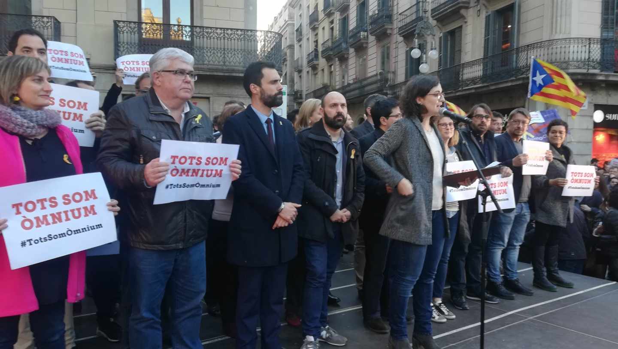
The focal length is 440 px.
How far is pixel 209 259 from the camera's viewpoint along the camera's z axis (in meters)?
4.24

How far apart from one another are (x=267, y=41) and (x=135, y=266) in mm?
12086

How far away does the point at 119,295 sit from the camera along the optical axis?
4.21 meters

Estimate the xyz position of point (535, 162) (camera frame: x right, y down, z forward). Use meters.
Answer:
(2.59, -0.14, 5.08)

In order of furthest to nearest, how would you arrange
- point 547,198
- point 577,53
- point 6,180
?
point 577,53
point 547,198
point 6,180

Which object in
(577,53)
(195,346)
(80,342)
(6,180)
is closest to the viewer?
(6,180)

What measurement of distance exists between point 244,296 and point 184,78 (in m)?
1.51

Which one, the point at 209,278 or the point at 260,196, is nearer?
the point at 260,196

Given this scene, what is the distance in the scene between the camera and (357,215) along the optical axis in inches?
150

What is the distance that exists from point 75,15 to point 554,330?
13.0 meters

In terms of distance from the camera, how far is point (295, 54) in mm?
51312

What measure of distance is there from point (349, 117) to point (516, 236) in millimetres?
2447

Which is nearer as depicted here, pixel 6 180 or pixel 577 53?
pixel 6 180

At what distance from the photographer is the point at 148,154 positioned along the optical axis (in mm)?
2598

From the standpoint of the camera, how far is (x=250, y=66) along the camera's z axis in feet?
10.8

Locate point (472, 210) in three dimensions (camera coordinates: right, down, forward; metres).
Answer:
(1.73, 0.38, 4.69)

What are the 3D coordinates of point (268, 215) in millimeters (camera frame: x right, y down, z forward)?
(-273, 281, 3021)

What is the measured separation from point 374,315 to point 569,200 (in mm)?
3017

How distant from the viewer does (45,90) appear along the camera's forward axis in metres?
2.44

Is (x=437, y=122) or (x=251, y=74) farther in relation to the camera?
(x=437, y=122)

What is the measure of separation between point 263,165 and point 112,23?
11.3 metres

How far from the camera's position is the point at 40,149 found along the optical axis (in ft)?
7.84

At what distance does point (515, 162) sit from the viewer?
4.87 metres
